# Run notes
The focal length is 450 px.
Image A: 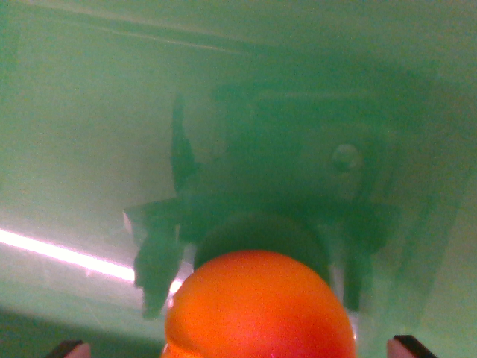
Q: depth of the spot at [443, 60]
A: 5.9 inches
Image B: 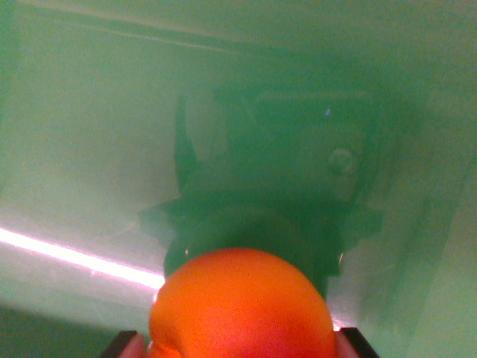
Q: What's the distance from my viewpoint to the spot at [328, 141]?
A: 6.3 inches
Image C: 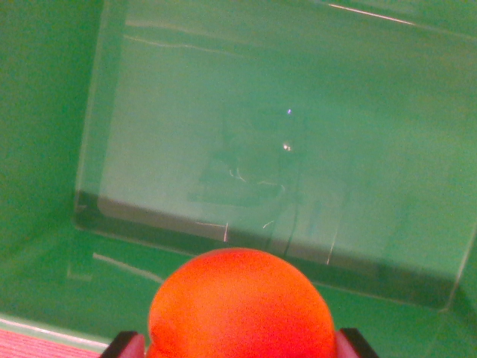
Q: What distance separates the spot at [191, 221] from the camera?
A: 15.8 inches
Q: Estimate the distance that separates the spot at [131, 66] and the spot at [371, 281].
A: 10.9 inches
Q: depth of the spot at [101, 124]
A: 15.4 inches
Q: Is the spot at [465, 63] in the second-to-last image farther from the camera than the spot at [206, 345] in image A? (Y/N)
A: Y
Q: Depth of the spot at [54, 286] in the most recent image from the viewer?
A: 13.1 inches
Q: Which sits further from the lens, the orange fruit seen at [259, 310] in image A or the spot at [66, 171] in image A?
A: The spot at [66, 171] in image A
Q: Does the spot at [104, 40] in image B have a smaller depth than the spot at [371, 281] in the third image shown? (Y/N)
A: Y
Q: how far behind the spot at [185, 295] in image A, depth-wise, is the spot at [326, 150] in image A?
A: 0.8 inches
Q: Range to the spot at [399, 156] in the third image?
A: 15.1 inches
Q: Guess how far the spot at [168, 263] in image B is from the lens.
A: 6.8 inches
